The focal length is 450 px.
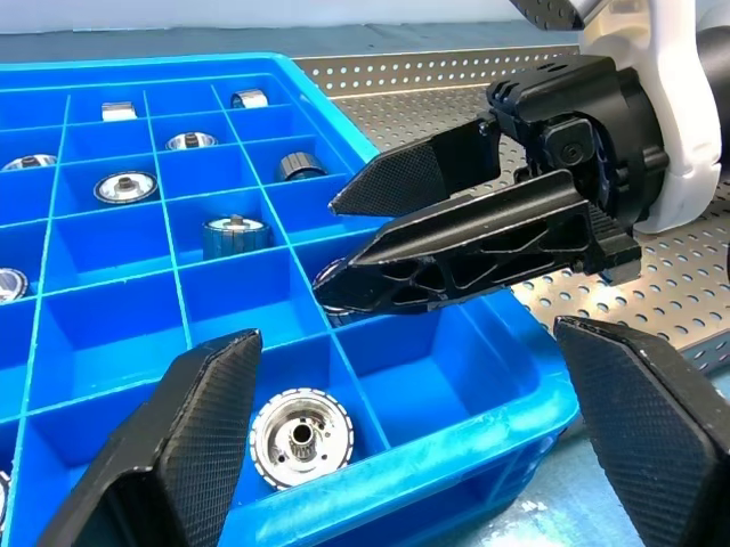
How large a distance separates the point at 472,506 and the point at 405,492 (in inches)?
3.03

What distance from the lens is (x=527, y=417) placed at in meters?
0.135

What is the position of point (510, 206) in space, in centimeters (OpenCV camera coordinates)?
(3.7, -1.8, 11.4)

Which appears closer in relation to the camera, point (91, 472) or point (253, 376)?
point (91, 472)

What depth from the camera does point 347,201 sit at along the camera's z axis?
0.600ft

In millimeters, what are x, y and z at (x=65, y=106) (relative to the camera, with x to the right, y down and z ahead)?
(-214, -125, 322)

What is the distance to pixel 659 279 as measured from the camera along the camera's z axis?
12.20 inches

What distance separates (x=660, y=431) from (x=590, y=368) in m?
0.022

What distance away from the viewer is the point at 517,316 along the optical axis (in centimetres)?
16.9

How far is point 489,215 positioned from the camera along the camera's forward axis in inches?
4.49

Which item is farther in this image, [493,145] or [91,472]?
[493,145]

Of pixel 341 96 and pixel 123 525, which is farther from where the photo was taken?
pixel 341 96

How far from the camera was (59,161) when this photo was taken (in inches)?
10.21

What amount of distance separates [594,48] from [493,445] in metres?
0.120

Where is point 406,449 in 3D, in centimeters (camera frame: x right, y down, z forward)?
(1.2, 4.8, 12.8)

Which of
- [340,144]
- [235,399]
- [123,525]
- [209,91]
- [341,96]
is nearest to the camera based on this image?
[123,525]

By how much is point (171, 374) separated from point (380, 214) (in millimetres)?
124

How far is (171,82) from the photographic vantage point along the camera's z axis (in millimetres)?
337

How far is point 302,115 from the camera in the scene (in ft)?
1.012

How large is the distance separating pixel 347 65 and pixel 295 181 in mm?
307

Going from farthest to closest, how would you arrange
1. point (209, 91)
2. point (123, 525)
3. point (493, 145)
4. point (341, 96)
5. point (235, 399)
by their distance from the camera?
point (341, 96)
point (209, 91)
point (493, 145)
point (235, 399)
point (123, 525)

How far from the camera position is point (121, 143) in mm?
295
